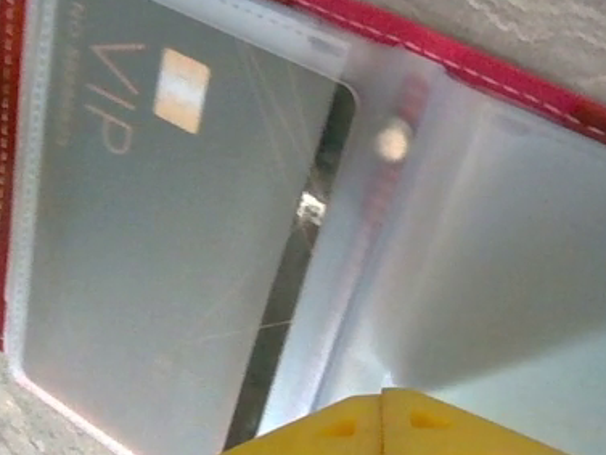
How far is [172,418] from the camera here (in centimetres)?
13.7

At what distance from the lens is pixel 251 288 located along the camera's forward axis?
0.11 m

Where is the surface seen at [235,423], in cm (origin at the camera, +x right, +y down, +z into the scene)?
(-1.3, 3.8, 12.8)

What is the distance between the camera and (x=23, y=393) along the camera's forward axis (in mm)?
167

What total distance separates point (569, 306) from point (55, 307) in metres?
0.11

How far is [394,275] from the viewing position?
9.8cm

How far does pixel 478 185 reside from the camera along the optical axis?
87mm

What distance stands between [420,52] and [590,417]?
0.06 metres

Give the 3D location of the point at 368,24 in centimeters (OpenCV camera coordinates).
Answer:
(0.9, -2.9, 8.8)

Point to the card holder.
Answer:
(502, 82)

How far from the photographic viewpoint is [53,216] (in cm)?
13.5

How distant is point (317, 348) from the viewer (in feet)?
0.36

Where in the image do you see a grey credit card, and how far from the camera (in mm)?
[164,267], 123 mm

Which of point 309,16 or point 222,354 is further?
point 222,354

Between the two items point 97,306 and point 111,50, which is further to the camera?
point 97,306

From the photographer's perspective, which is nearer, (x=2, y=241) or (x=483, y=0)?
(x=483, y=0)

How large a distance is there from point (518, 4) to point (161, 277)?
82 mm

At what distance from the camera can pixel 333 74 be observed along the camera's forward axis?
0.304 ft

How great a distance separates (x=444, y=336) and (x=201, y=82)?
0.187 ft
